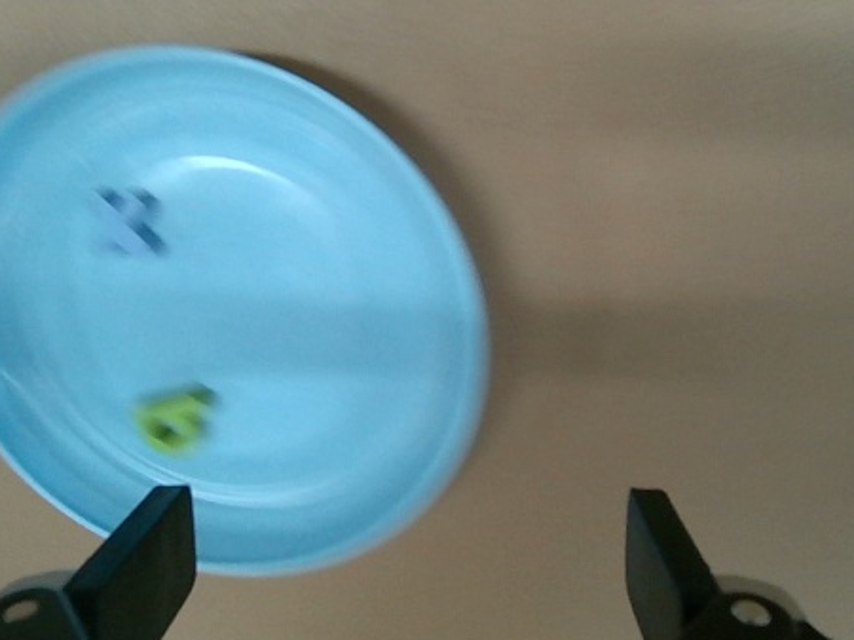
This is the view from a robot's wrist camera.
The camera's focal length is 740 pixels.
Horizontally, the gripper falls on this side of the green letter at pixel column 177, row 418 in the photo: right
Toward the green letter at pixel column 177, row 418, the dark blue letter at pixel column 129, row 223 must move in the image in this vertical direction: down.
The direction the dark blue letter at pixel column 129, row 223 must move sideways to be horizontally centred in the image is right.
